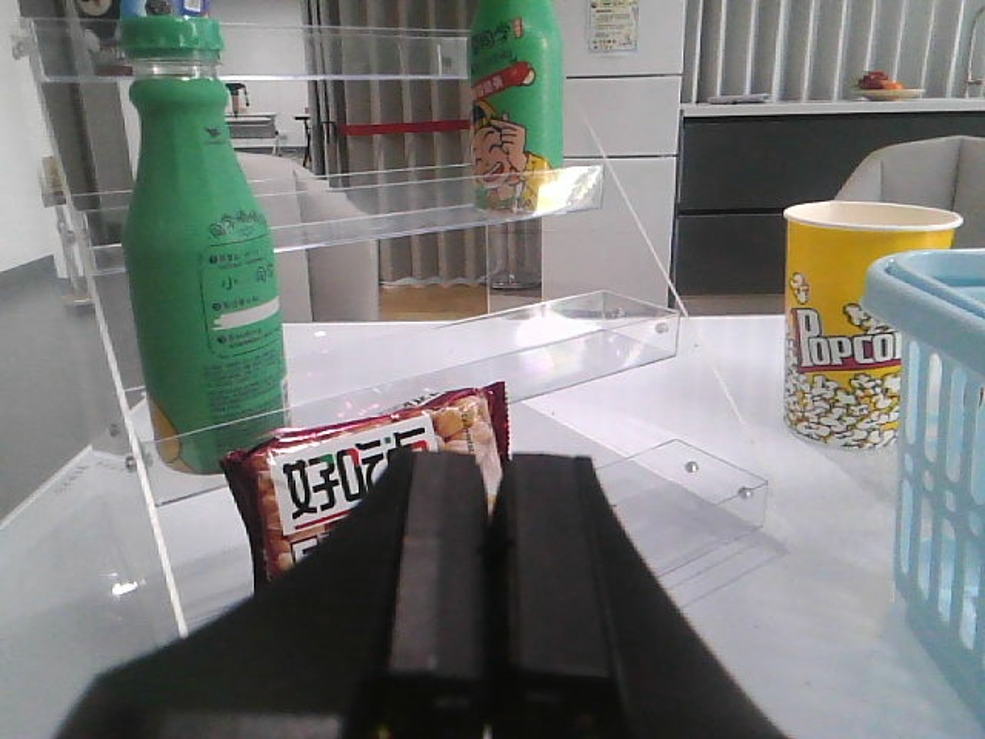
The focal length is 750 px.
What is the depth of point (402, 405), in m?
0.384
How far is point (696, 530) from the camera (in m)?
0.492
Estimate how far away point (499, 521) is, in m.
0.099
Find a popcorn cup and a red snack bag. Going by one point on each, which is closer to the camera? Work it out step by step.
Popcorn cup: at (842, 354), depth ≈ 56.9 cm
Red snack bag: at (299, 481), depth ≈ 33.1 cm
Comparison: 33.1 < 56.9
Closer to the camera: red snack bag
